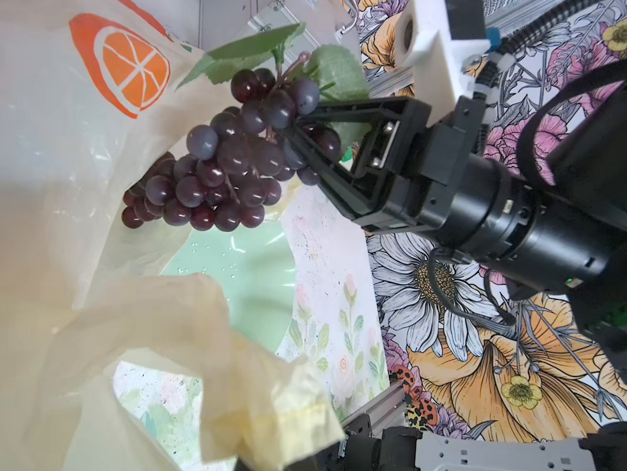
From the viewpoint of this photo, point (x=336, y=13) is 54.2cm away.
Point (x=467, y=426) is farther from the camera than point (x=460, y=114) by 60.7cm.
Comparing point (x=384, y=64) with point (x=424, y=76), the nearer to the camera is point (x=424, y=76).
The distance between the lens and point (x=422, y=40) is 20.6cm.
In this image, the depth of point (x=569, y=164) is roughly 18.4cm.
